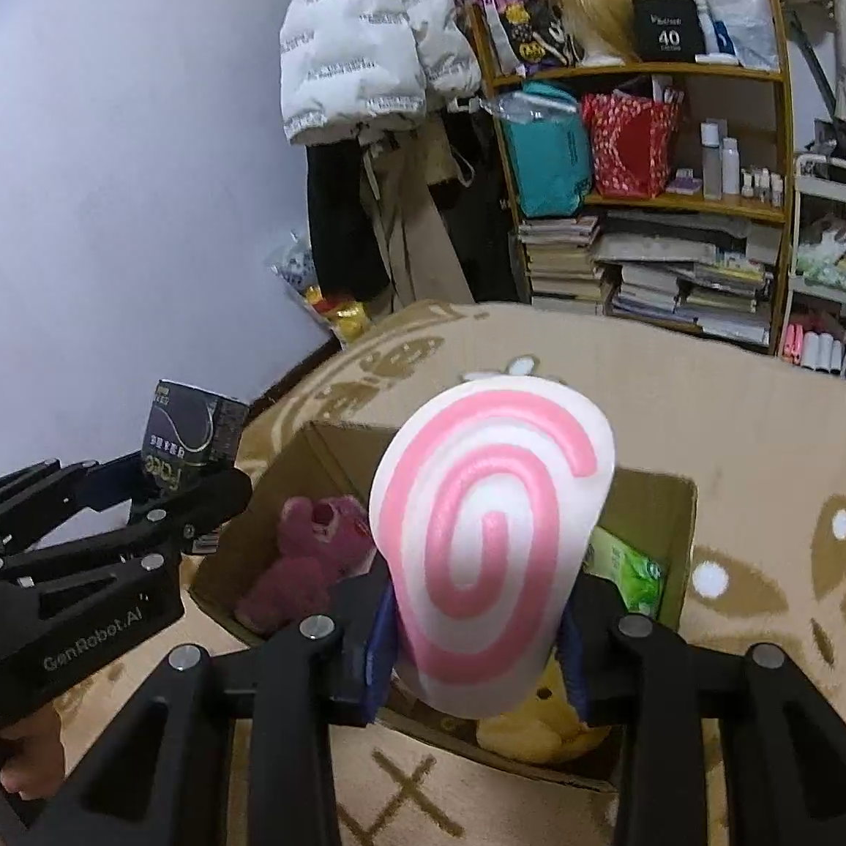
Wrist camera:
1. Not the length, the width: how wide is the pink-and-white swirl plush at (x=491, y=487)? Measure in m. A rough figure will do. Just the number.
0.05
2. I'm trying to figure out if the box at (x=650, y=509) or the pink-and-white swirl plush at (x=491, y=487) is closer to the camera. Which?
pink-and-white swirl plush
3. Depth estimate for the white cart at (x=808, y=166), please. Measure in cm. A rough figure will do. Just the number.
61
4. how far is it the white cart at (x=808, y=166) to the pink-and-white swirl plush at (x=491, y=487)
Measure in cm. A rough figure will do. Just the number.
100
